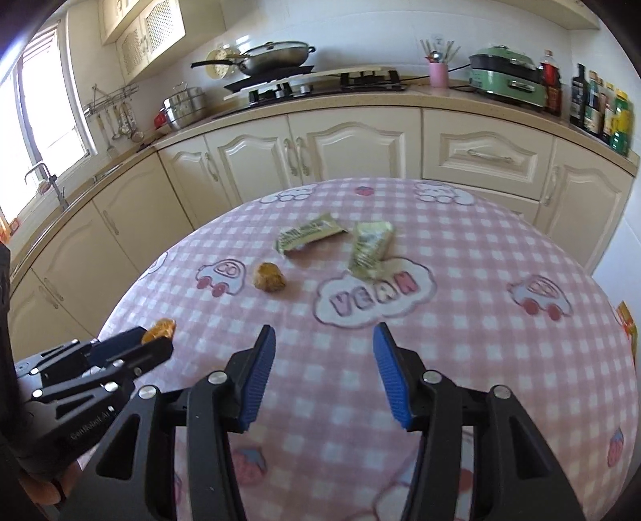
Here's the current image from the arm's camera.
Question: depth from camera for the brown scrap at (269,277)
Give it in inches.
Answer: 7.8

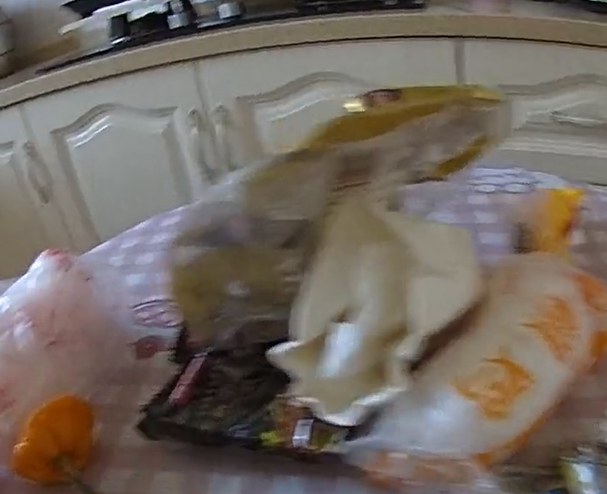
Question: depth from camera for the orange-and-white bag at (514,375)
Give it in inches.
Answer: 6.0

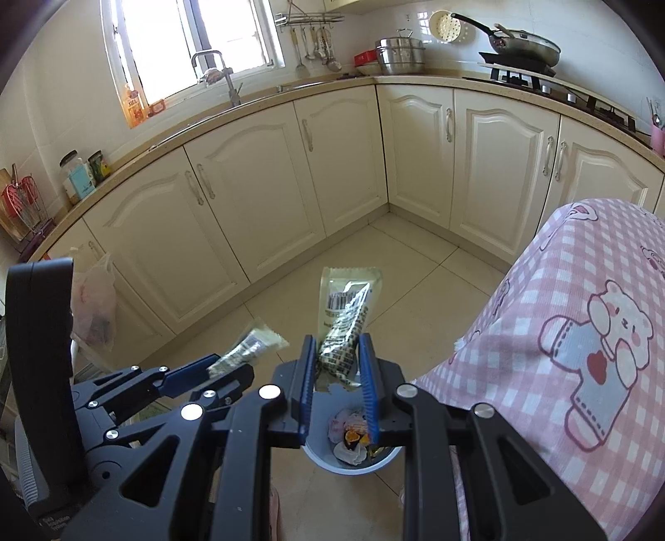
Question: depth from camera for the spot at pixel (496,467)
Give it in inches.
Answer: 1.6

